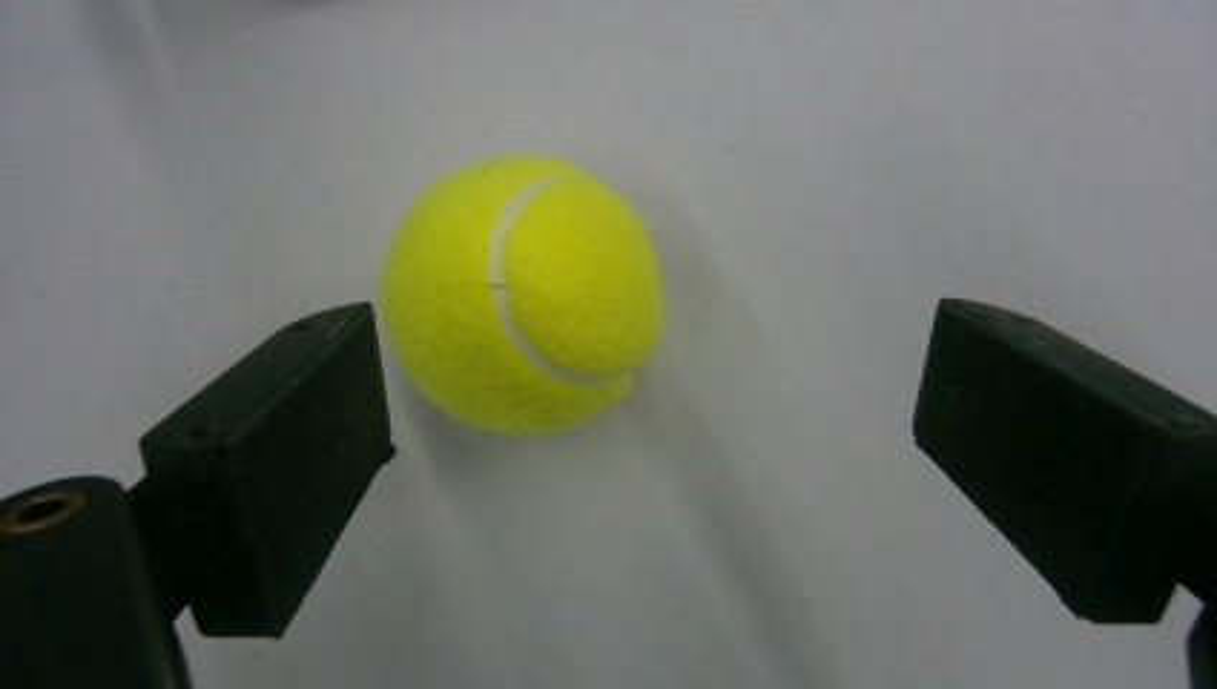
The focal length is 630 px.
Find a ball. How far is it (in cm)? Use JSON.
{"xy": [520, 300], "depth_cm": 12.5}
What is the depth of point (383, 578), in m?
0.167
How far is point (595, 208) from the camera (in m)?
0.135
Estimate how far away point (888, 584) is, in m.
0.162
